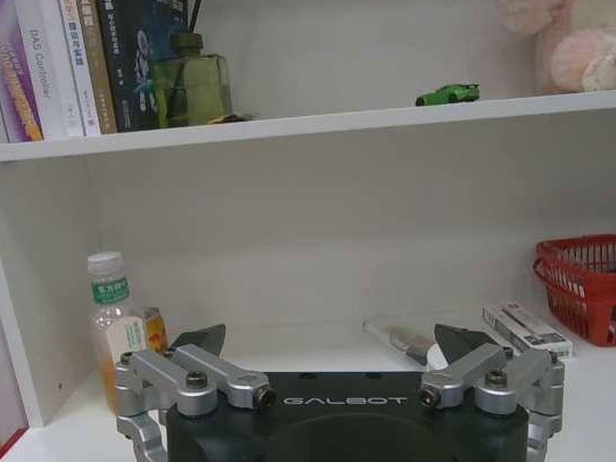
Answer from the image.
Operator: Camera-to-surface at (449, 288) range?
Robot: approximately 76.8 cm
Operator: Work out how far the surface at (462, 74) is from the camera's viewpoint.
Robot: approximately 68.8 cm
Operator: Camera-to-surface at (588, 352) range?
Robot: approximately 61.2 cm
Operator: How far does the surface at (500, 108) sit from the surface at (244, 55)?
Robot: approximately 39.3 cm
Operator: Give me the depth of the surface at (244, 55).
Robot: approximately 68.1 cm
